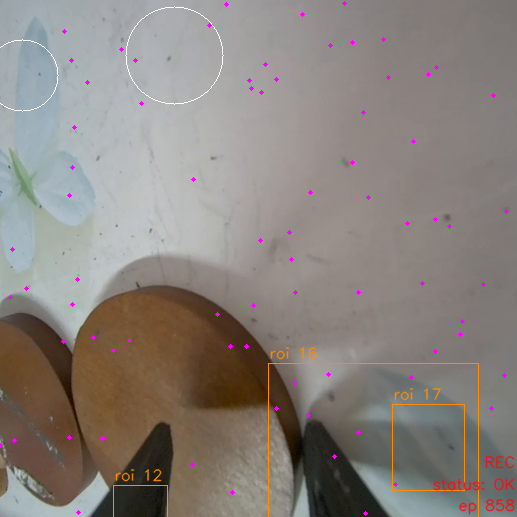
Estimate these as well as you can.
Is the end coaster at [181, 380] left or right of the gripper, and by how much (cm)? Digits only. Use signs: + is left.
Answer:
+1.9
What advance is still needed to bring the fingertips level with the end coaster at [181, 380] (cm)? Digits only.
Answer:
1.6
